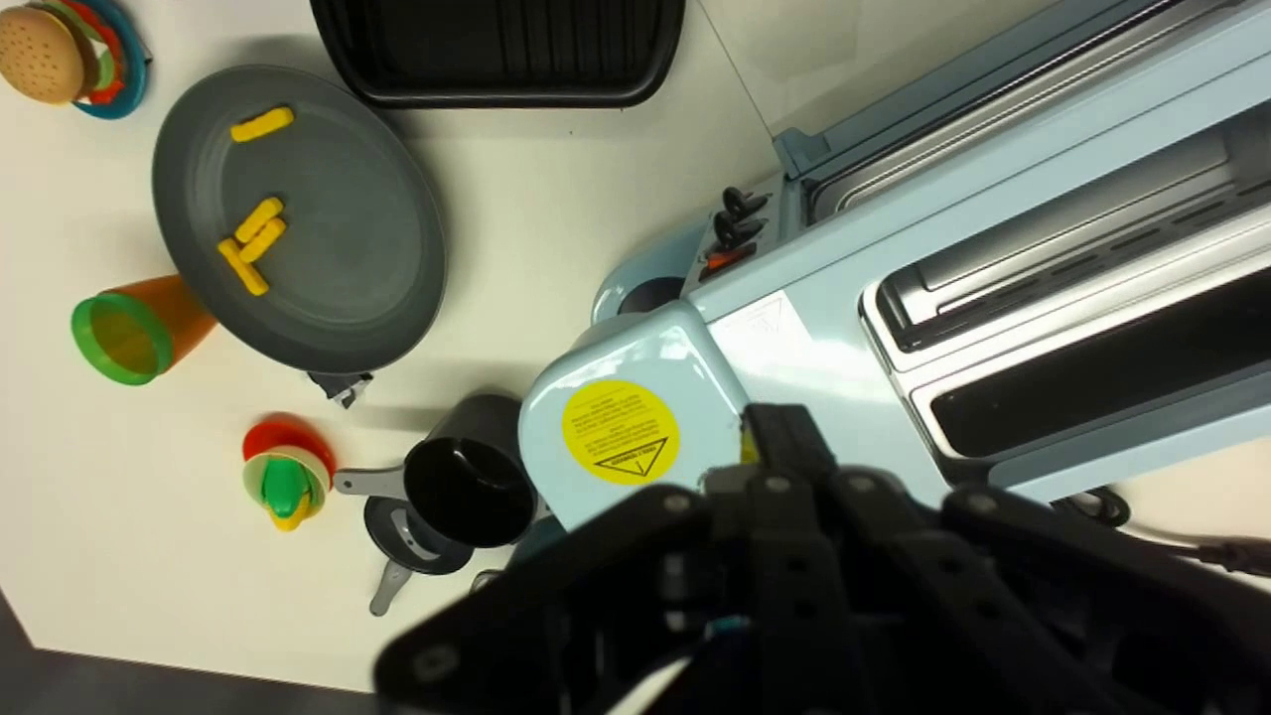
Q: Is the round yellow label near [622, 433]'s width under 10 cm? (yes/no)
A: yes
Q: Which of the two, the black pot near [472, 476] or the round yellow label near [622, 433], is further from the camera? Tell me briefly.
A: The more distant is the black pot.
